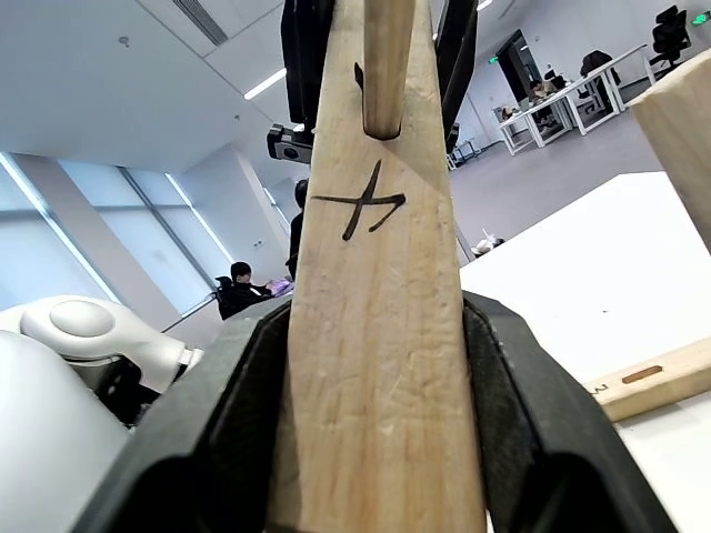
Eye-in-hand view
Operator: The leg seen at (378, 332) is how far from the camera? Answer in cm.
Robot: Depth: 7.9 centimeters.
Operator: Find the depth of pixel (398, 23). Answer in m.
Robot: Pixel (398, 23) sits about 0.074 meters away.
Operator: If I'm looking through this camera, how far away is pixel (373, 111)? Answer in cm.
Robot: Roughly 9.3 centimeters from the viewpoint.
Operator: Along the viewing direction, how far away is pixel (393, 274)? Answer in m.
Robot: Roughly 0.083 meters.
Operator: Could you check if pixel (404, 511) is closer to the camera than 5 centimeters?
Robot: no
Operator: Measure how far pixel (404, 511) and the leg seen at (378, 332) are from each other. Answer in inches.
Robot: Around 1.4 inches, point to point.
